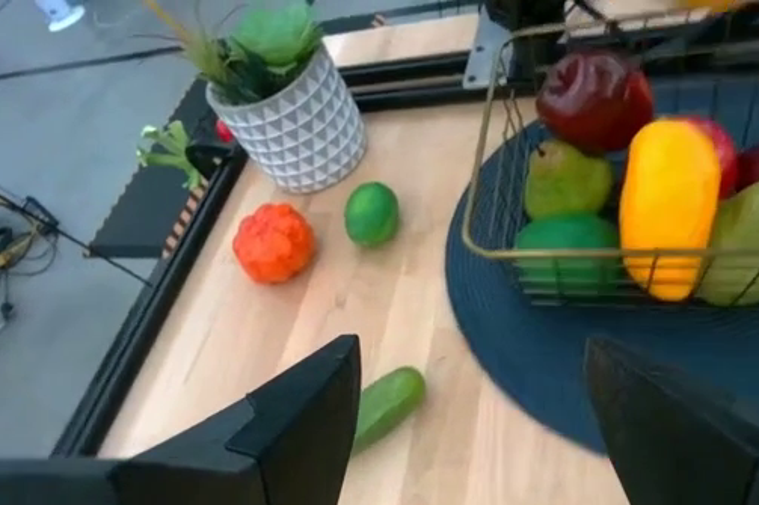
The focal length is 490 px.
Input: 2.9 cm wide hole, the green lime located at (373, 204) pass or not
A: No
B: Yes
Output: A
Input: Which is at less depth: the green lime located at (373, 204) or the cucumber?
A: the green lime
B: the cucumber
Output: B
